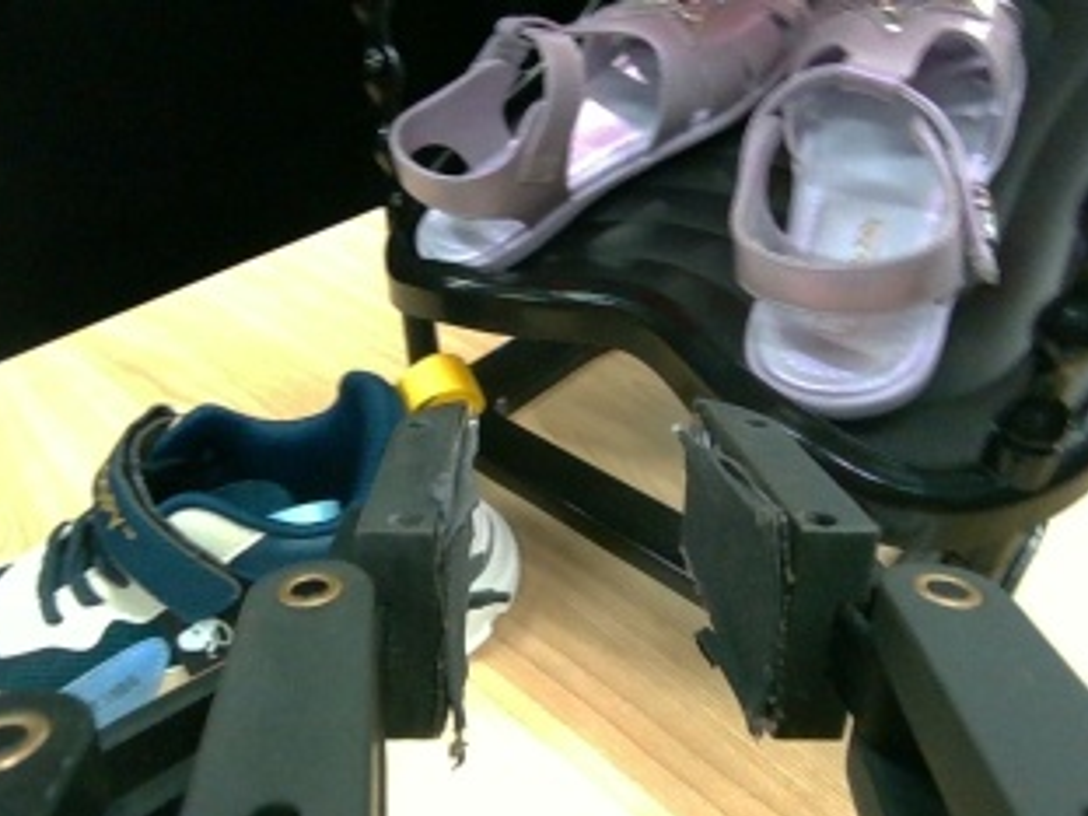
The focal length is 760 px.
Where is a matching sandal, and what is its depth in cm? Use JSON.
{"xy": [897, 99], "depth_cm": 20.0}
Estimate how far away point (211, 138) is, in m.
1.047
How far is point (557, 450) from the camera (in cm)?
35.7
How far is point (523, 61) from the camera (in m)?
0.287
